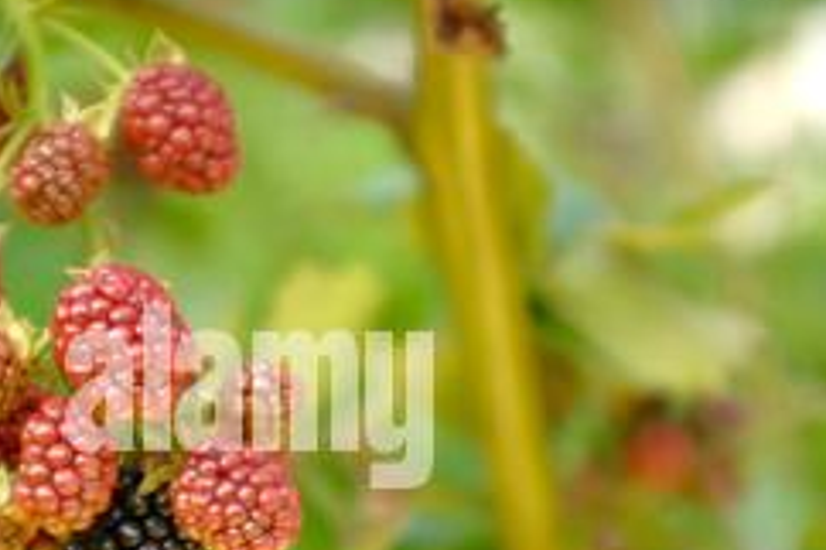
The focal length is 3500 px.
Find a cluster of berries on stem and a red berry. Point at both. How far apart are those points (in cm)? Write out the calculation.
Cluster of berries on stem: at (66, 370), depth ≈ 40.3 cm
Red berry: at (124, 336), depth ≈ 39.7 cm
Offset across the image ≈ 0.8 cm
Depth offset = 40.3 − 39.7 = 0.6 cm
Distance = √(offset across the image² + depth offset²) = √(0.8² + 0.6²) = 1.0 cm
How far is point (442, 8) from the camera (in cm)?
44.3
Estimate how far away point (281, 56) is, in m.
0.499
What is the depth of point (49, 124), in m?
0.413
